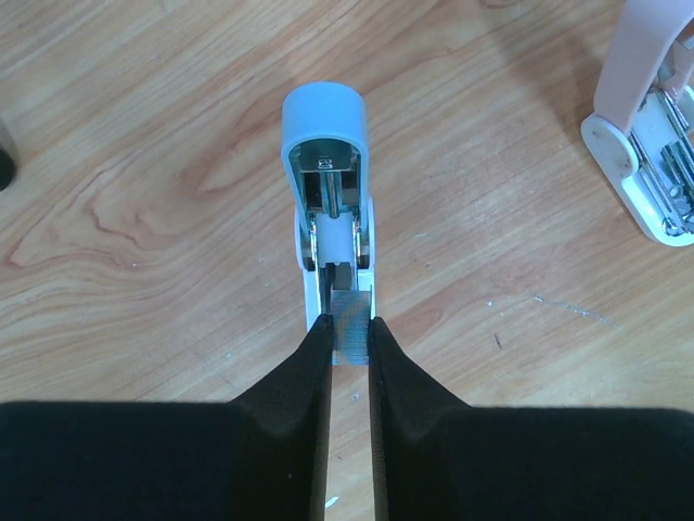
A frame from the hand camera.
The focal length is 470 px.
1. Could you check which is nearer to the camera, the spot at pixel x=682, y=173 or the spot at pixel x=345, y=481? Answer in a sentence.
Looking at the spot at pixel x=682, y=173 and the spot at pixel x=345, y=481, what sits nearer the lens is the spot at pixel x=682, y=173.
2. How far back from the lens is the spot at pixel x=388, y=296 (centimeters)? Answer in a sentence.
From where the picture was taken, the spot at pixel x=388, y=296 is about 19.1 cm away.
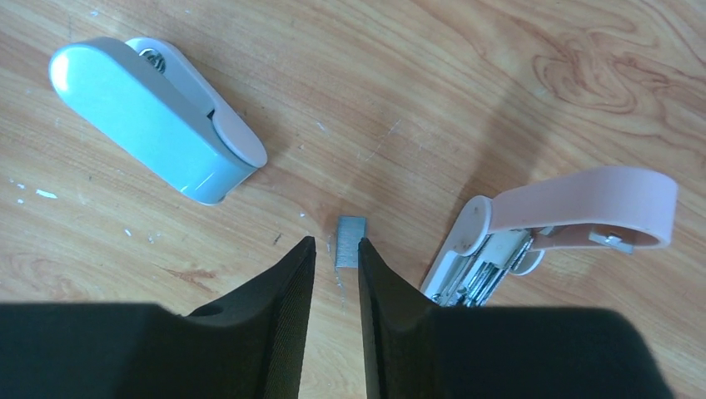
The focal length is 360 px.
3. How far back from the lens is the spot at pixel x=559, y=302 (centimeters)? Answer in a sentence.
From where the picture was taken, the spot at pixel x=559, y=302 is about 17.4 cm away.
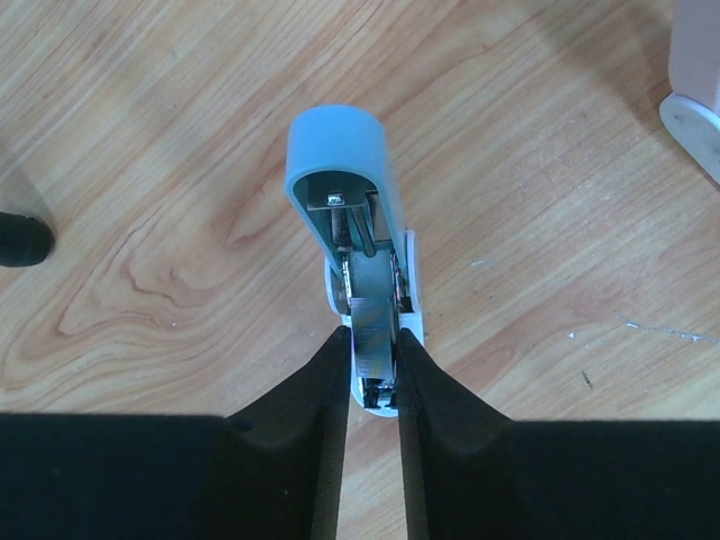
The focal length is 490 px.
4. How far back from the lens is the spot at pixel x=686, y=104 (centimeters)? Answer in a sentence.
From where the picture was taken, the spot at pixel x=686, y=104 is about 12.7 cm away.
